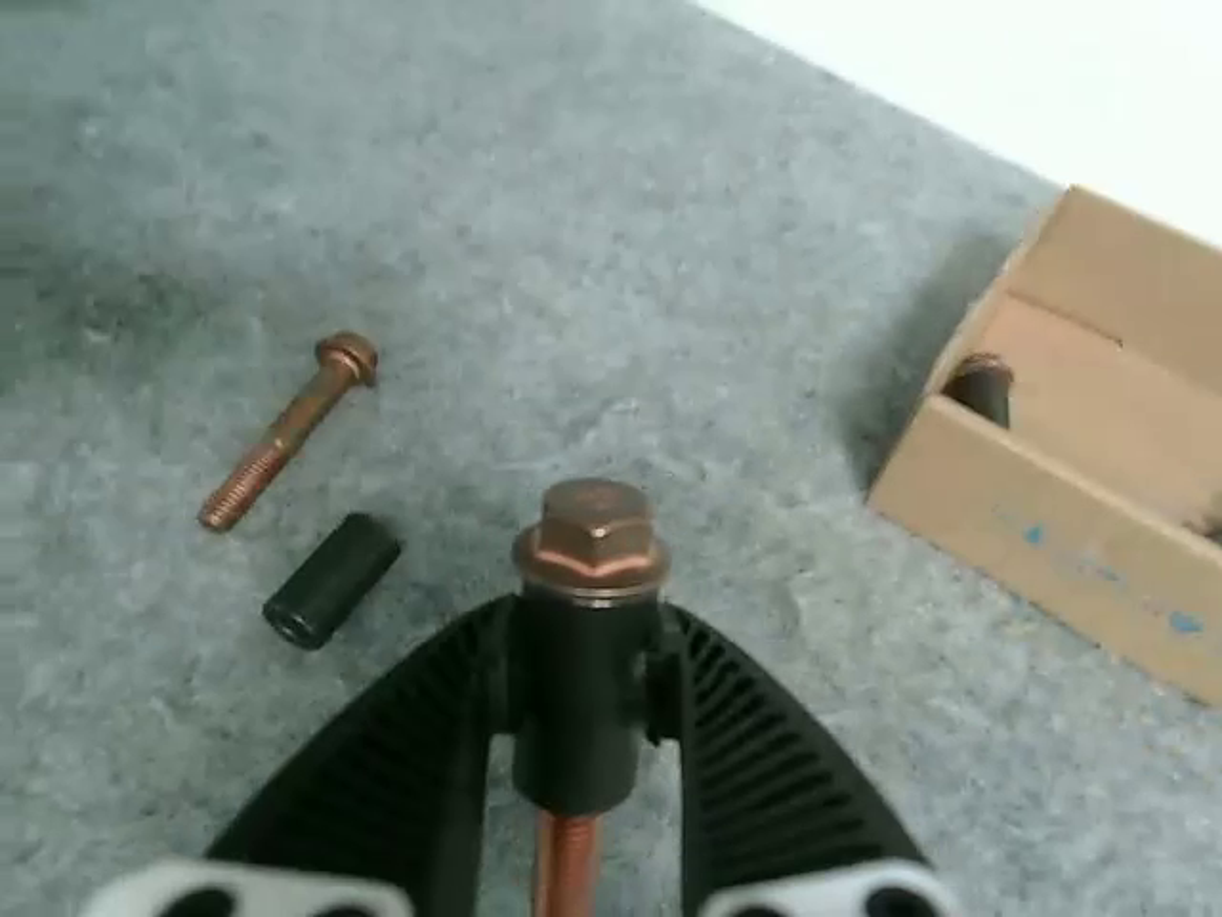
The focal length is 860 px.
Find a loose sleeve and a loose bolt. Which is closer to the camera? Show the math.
Loose sleeve: at (331, 577), depth ≈ 21.9 cm
Loose bolt: at (285, 436), depth ≈ 25.0 cm
Comparison: 21.9 < 25.0
Closer: loose sleeve
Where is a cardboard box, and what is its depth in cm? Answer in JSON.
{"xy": [1039, 516], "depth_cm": 23.8}
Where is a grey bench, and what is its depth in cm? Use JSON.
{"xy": [669, 230], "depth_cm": 35.5}
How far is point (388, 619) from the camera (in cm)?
22.7
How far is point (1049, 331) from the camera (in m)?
0.35
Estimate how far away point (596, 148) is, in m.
0.39
